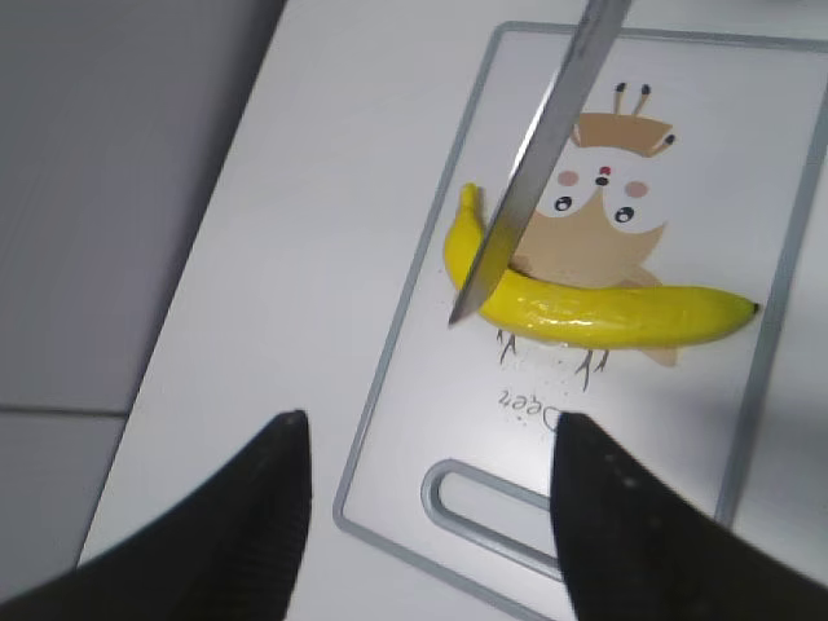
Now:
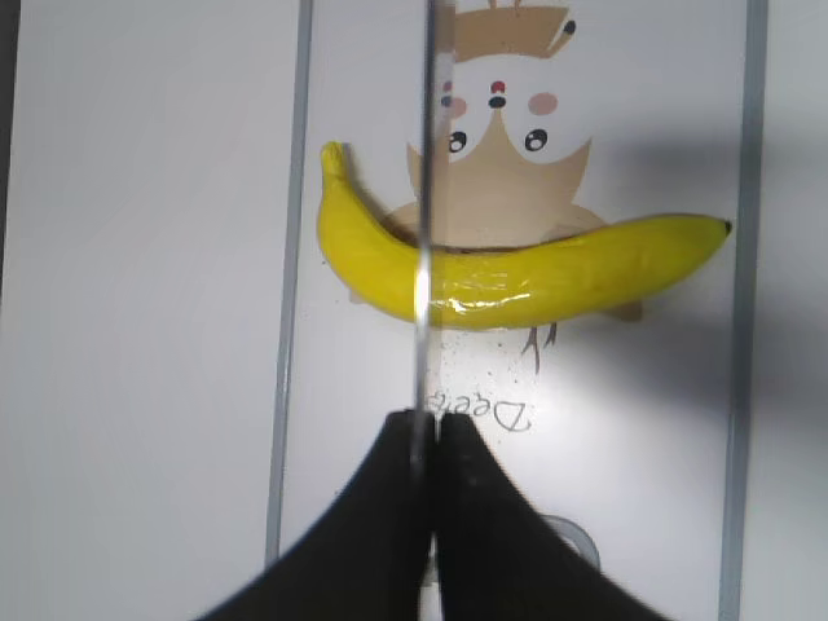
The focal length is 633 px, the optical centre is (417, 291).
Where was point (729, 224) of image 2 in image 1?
[757, 306]
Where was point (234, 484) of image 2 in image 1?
[327, 423]
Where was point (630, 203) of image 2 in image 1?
[686, 277]
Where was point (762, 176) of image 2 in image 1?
[795, 279]
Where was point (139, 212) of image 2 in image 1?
[313, 206]
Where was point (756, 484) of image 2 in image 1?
[739, 518]
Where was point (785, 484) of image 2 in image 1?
[763, 524]
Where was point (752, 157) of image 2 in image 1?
[789, 262]
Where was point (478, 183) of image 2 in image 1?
[572, 237]
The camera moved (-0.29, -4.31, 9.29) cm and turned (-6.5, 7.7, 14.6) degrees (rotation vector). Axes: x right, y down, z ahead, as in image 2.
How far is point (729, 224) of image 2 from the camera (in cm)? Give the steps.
In image 1: (757, 306)
Lens distortion: small
Corrected for the turn = (757, 306) rotated by (6.5, -7.7, -14.6) degrees = (642, 164)
Disparity in x = 642 - 729 = -87 px
Pixels from centre = 642 - 417 = 225 px
Depth = (focal length × move right - pixels from centre × move ahead) / disparity = (633 × (-0.29) - 225 × 9.29) / (-87) = (-183.57 - 2090.25) / (-87) = -2273.82 / (-87) = 26.1 cm
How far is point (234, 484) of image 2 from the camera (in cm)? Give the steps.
In image 1: (327, 423)
Lens distortion: small
Corrected for the turn = (327, 423) rotated by (6.5, -7.7, -14.6) degrees = (269, 382)
Disparity in y = 382 - 484 = -102 px
Pixels from centre = 382 - 291 = 91 px
Depth = (focal length × move down - pixels from centre × move ahead) / disparity = (633 × (-4.31) - 91 × 9.29) / (-102) = (-2728.23 - 845.39) / (-102) = -3573.62 / (-102) = 35.0 cm
